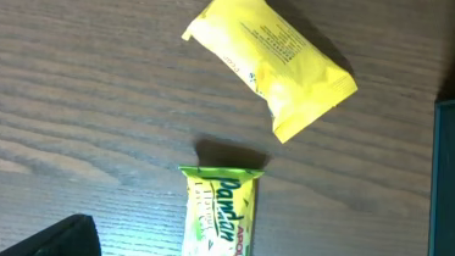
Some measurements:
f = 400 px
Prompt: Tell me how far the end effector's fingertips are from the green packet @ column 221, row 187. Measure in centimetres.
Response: Roughly 16.2 cm.

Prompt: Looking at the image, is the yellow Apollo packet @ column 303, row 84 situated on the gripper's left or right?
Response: Right!

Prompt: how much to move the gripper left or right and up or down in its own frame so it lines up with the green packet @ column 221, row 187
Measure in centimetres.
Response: Aligning the claw with the green packet @ column 221, row 187 in the end effector's frame takes 3.5 cm to the left and 9.0 cm down.

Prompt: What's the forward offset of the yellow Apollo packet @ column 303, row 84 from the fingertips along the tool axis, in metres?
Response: Something like 0.164 m.

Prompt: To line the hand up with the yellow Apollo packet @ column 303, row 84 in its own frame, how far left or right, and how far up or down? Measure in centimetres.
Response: Move 1.7 cm to the right and 3.3 cm down.

